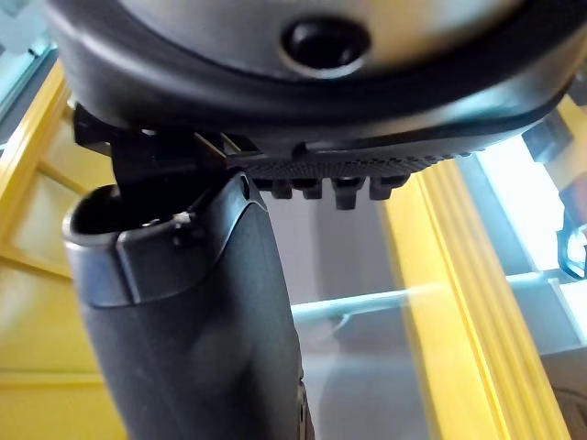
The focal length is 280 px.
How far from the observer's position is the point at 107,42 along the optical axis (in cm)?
4.5

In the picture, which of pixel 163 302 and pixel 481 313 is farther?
pixel 481 313

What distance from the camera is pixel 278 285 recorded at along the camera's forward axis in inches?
3.05

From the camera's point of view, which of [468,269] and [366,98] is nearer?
[366,98]

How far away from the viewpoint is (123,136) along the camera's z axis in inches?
2.46

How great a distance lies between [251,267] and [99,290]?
28 mm

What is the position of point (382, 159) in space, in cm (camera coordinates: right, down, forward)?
(2.2, -1.8, 7.4)

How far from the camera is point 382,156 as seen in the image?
0.234 ft

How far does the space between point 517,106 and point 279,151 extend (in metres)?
0.050

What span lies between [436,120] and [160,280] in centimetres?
6.0

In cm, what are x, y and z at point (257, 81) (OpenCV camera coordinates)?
(-0.7, -2.6, 5.0)

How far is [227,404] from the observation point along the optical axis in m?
0.060

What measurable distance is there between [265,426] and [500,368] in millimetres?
226

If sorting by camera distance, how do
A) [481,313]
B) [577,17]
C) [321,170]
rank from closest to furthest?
[577,17] → [321,170] → [481,313]

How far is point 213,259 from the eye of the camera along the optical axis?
53 millimetres

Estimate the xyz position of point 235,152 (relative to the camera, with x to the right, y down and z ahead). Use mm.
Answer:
(-17, -19, 72)

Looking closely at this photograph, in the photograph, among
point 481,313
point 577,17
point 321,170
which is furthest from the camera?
point 481,313

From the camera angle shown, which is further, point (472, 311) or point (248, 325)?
point (472, 311)

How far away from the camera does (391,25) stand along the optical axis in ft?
0.140

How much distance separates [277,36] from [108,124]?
44mm

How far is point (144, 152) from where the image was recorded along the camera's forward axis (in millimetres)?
61

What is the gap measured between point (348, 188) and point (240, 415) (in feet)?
0.280

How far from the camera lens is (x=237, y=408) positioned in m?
0.062
